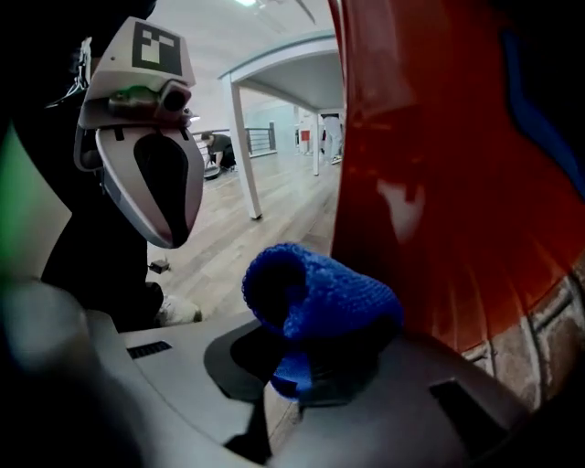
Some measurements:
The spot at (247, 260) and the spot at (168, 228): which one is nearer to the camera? the spot at (168, 228)
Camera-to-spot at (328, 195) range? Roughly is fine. 1001mm
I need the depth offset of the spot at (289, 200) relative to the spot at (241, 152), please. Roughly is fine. 398mm
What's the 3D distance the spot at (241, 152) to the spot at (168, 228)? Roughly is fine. 633mm
